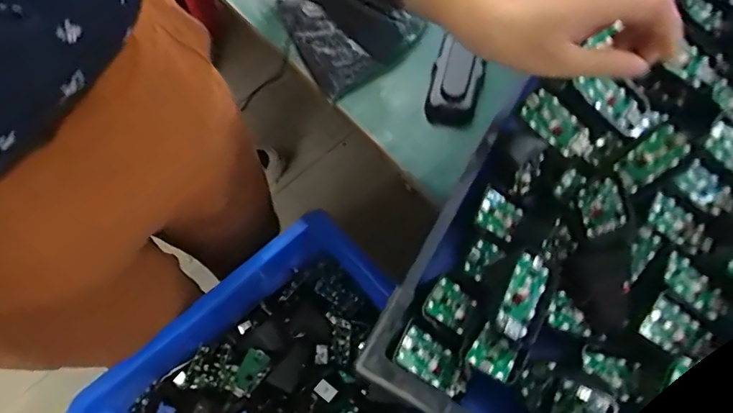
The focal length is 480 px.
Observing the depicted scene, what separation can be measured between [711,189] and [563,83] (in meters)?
0.16

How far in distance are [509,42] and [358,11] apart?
0.360 ft

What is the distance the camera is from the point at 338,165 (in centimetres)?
119.2

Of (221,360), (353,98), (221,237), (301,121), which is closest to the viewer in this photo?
(353,98)

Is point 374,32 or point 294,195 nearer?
point 374,32

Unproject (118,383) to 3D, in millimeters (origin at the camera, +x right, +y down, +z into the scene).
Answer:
(-304, 217, 591)

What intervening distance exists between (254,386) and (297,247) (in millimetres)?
194

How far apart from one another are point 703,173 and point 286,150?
3.166 feet

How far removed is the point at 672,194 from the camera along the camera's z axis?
411mm

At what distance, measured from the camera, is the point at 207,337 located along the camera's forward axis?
27.03 inches

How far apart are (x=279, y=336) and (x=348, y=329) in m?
0.10

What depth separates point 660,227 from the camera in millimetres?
396

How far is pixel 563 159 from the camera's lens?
41.1cm

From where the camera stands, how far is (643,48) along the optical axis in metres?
0.31

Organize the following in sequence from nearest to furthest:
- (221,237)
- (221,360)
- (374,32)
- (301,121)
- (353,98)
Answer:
(374,32) < (353,98) < (221,360) < (221,237) < (301,121)

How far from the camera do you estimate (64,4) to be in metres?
0.19

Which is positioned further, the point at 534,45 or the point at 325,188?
the point at 325,188

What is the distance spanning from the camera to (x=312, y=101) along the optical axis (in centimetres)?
109.0

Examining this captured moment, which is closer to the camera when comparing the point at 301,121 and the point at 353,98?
the point at 353,98

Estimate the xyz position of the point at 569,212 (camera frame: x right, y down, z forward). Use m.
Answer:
(0.168, 0.005, 0.399)

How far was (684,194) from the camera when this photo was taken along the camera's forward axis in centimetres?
40.9

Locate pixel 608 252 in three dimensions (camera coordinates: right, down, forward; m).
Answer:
(0.197, 0.037, 0.393)

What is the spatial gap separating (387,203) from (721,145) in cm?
77.5
